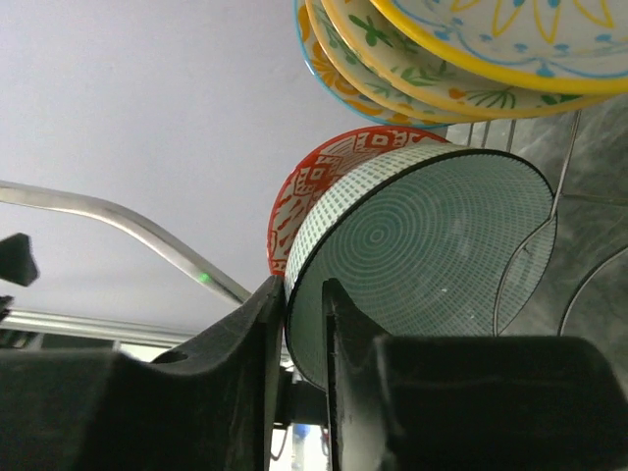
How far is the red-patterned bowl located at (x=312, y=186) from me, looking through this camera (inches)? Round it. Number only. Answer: 8
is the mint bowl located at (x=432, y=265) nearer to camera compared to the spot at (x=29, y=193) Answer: Yes.
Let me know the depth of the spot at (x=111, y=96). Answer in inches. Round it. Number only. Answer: 23
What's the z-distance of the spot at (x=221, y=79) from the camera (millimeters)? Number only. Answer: 579
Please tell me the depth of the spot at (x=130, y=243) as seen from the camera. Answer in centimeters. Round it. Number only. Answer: 77
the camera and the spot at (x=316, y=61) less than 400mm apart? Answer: Yes.
